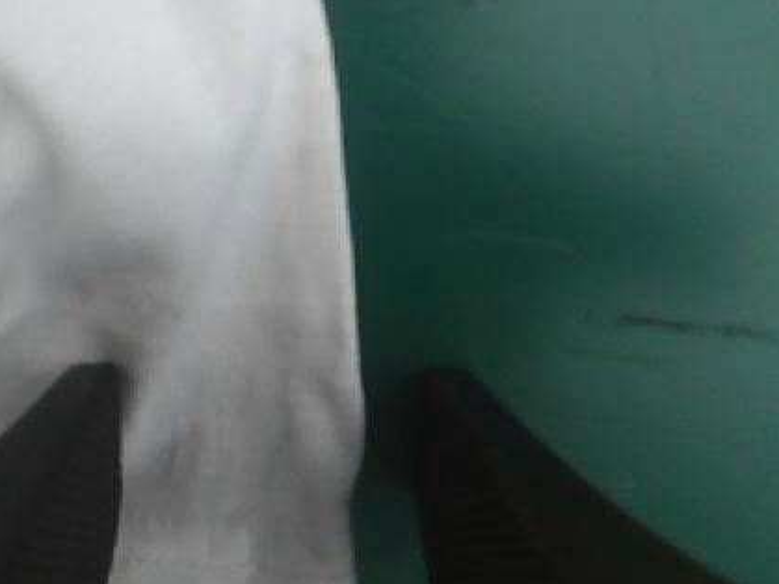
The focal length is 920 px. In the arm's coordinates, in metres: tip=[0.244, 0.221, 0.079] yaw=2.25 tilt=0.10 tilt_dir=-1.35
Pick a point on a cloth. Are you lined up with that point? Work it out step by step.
Cloth: pixel (244, 534)
Spot straight below the gripper: (268, 432)
Gap right in the picture ≈ -0.003 m
Gap up in the picture ≈ -0.013 m
Picture right, in the arm's axes = (cos(yaw), sin(yaw)) = (cos(2.25), sin(2.25)) = (-0.628, 0.778)
Picture up, in the arm's axes = (-sin(yaw), cos(yaw)) = (-0.778, -0.628)
Move = gap right * picture right + gap up * picture up = -0.003 * (-0.628, 0.778) + (-0.013) * (-0.778, -0.628) = (0.012, 0.006) m
New position = tip + move = (0.244, 0.221) + (0.012, 0.006) = (0.256, 0.227) m
Length of the move = sqrt(0.012^2 + 0.006^2) = 0.013 m
Lined up (within 0.02 m)? 0.013 < 0.02, so yes
